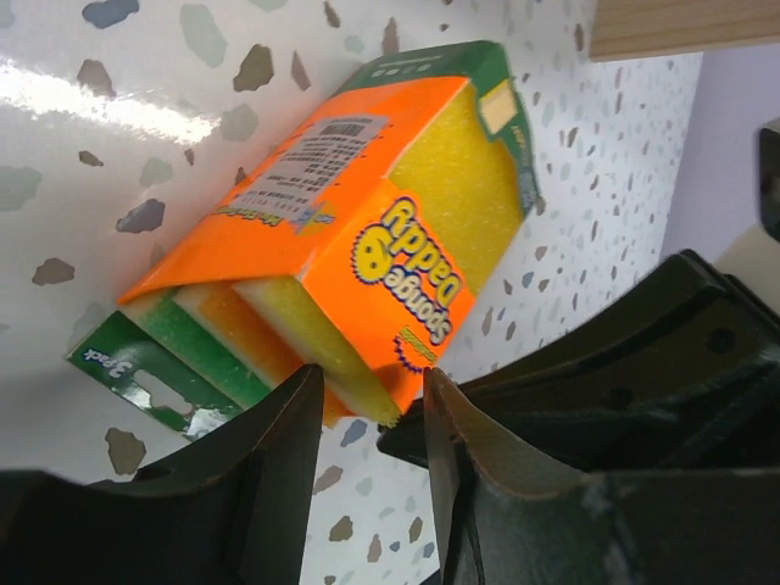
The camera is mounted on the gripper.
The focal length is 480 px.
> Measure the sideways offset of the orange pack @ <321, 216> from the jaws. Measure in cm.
left 1.2 cm
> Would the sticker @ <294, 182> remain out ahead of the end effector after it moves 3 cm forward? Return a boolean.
true
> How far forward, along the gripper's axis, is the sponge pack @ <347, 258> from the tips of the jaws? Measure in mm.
11 mm
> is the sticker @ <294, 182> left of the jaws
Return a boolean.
true
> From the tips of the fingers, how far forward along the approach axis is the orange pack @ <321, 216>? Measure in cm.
2.0 cm
